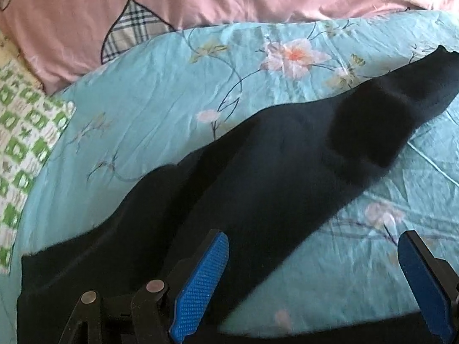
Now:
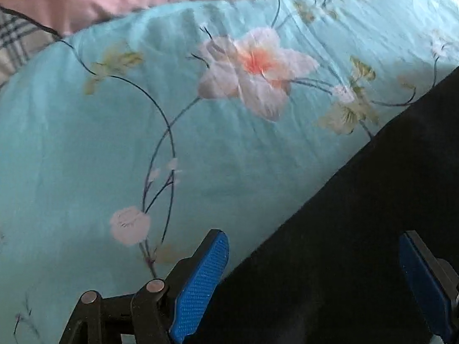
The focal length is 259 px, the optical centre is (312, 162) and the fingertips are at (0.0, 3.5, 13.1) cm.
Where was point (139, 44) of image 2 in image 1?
[227, 41]
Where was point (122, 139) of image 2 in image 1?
[212, 83]
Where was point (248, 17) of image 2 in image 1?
[294, 32]
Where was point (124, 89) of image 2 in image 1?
[216, 62]
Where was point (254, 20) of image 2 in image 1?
[297, 34]
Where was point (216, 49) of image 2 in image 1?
[272, 47]
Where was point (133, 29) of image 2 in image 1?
[224, 33]
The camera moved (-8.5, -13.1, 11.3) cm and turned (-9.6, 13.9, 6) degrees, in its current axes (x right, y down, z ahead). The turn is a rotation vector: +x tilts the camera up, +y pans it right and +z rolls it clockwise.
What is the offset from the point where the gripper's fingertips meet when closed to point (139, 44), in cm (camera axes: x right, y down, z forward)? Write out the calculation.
In image 1: (227, 41)
Lens distortion: significant, but it mostly cancels in the depth
Without the rotation = (227, 41) rotated by (9.6, -13.9, -6) degrees = (116, -23)
Shift in y = -23 − 44 = -67 px
Pixels from centre = -23 − 162 = -185 px
Depth = (focal length × move down − pixels from centre × move ahead) ÷ shift = (259 × (-13.1) − (-185) × 11.3) ÷ (-67) = (-3392.9 − (-2090.5)) ÷ (-67) = -1302.4 ÷ (-67) = 19.4 cm
Right of the camera ≈ -17.1 cm
Down from the camera ≈ -11.7 cm
From the fingertips = (right, down, depth) − fingertips = (-17.1, -11.7, 19.4) − (0.0, 3.5, 13.1) = (-17.1, -15.2, 6.3) cm
Between the fingers? no
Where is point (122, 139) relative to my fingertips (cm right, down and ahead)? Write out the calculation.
In image 1: (212, 83)
Lens distortion: too large to triangulate
Depth ≈ 16.7 cm
Right of the camera ≈ -15.3 cm
Down from the camera ≈ -1.9 cm
From the fingertips = (right, down, depth) − fingertips = (-15.3, -1.9, 16.7) − (0.0, 3.5, 13.1) = (-15.3, -5.4, 3.6) cm
Between the fingers? no
